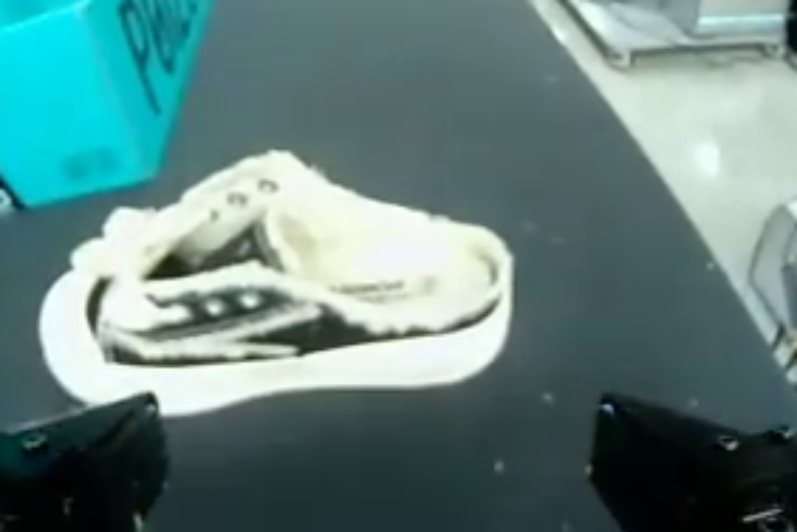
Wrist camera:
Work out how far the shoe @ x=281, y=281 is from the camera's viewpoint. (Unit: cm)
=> ~23.3 centimeters.
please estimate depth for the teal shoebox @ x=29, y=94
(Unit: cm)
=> ~37.8 centimeters.
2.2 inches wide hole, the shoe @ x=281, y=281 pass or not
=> No.
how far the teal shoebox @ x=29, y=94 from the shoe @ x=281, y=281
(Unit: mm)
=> ~285 millimeters.
